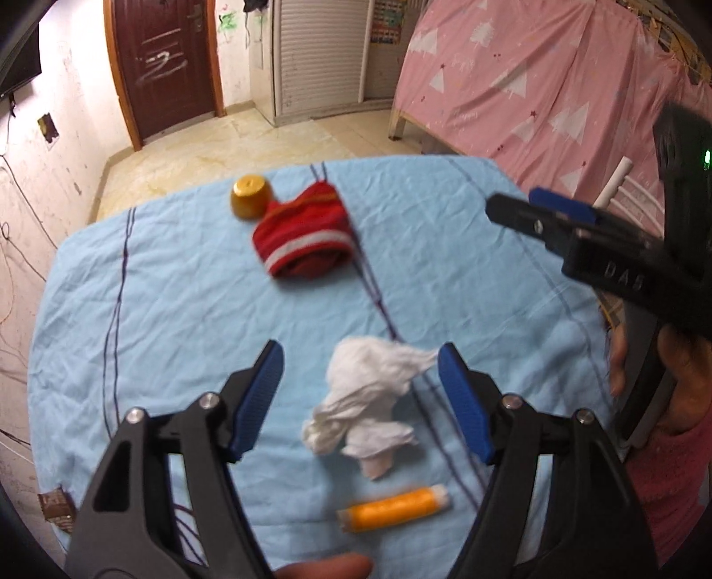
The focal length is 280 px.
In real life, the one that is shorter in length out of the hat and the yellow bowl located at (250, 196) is the yellow bowl.
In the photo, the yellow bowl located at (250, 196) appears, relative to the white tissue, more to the left.
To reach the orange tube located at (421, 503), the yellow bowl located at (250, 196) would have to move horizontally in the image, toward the right.
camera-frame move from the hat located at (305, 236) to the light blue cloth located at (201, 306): 7.4 cm left, 4.7 cm down and 1.1 cm back
